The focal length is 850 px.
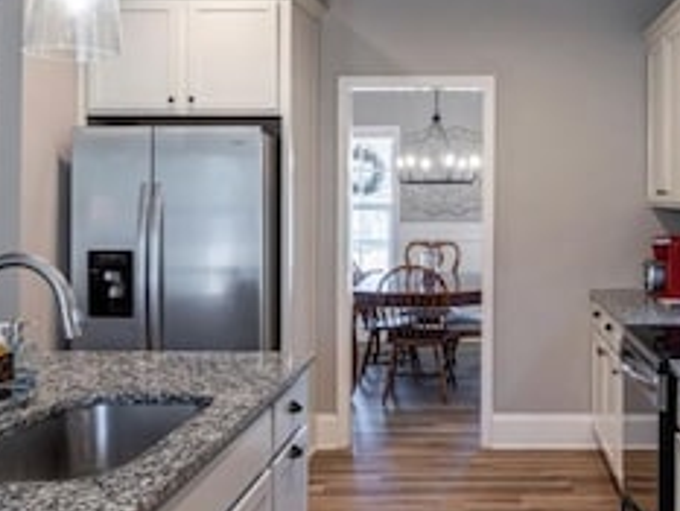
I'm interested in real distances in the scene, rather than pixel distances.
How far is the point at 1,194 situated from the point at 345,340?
1868 mm

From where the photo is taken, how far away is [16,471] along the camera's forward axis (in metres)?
2.06

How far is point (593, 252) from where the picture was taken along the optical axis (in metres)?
4.64

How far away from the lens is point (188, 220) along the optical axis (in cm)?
407

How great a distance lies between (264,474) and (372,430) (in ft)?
9.88

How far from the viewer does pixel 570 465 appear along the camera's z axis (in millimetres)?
4407

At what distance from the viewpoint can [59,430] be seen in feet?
7.33

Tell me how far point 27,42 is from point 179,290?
6.04 feet

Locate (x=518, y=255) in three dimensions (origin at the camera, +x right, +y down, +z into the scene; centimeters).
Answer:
(102, 0, 471)

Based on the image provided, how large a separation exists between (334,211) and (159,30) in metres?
1.33

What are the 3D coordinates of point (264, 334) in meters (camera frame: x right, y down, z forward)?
(-0.32, 0.35, 4.15)

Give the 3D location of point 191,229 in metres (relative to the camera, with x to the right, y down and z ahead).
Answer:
(-0.64, -0.13, 4.07)

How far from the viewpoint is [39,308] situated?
4269 mm

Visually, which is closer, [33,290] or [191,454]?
[191,454]

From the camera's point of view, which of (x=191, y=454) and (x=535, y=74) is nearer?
(x=191, y=454)

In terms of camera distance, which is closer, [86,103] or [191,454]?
[191,454]

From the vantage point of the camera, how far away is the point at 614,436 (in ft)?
12.4

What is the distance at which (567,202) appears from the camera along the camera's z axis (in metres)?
4.65

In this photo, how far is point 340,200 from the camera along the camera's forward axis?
4871 millimetres

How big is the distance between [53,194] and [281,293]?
1.15m

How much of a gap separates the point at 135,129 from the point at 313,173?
3.37ft
